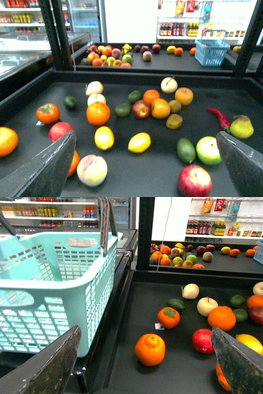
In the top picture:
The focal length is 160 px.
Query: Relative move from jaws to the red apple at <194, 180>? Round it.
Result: Right by 15 centimetres, down by 31 centimetres, forward by 17 centimetres.
